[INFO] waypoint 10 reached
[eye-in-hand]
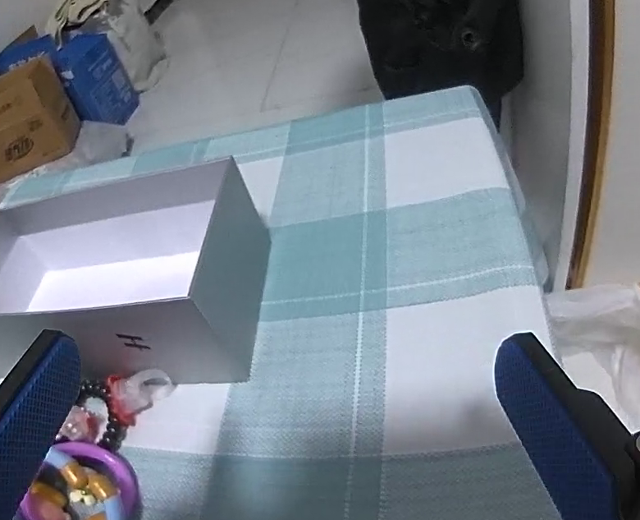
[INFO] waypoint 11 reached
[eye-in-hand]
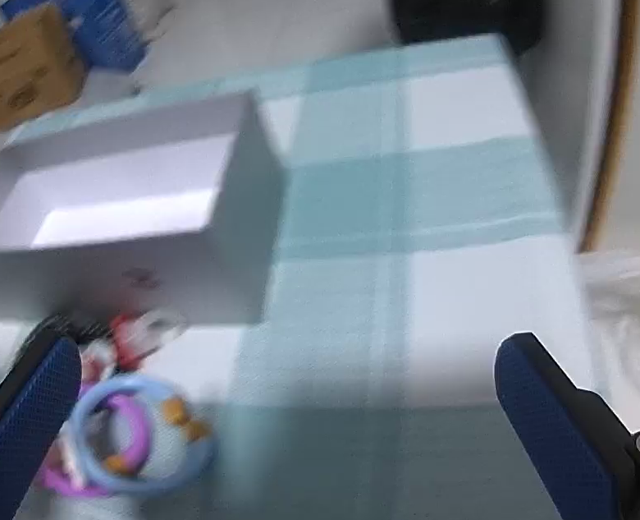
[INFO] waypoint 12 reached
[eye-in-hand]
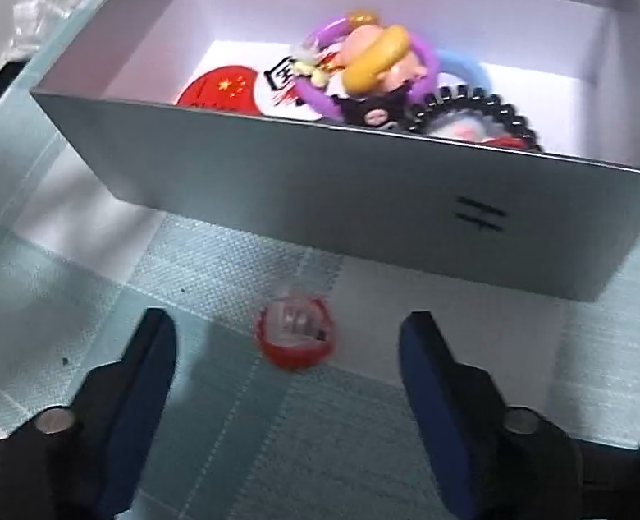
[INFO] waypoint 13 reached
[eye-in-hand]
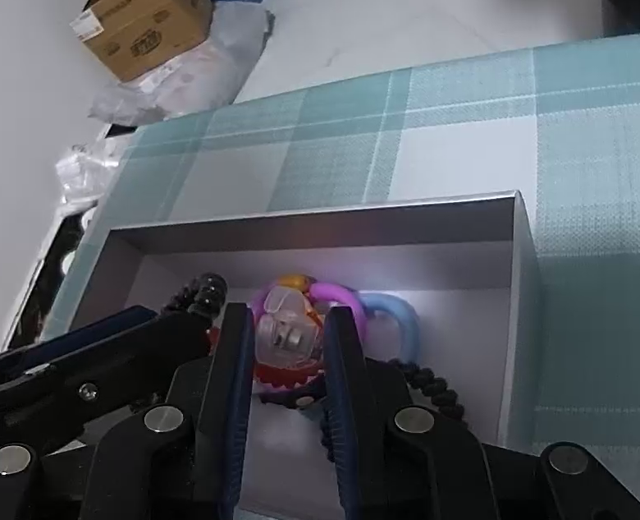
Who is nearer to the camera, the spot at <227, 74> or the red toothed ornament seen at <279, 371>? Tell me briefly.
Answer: The red toothed ornament seen at <279, 371>, by the look of it.
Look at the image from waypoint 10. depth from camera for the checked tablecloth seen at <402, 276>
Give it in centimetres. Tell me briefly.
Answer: Depth: 25.2 cm.
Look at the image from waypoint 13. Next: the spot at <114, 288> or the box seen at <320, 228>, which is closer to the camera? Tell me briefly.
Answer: Going with the box seen at <320, 228>.
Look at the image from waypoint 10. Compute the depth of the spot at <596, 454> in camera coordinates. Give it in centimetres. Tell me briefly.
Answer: 6.9 cm from the camera.
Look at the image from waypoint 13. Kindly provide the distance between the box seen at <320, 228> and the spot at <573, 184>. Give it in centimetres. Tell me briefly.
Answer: approx 10.9 cm
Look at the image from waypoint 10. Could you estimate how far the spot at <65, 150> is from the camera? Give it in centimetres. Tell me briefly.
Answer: The camera is 111.8 cm from the spot at <65, 150>.
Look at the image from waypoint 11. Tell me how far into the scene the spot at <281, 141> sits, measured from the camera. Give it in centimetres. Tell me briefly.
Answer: Somewhere near 30.9 cm.
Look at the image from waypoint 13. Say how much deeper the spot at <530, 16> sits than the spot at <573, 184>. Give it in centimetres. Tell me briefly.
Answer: Approximately 61.6 cm.
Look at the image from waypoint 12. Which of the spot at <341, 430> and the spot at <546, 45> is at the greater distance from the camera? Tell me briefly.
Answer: I think the spot at <546, 45>.
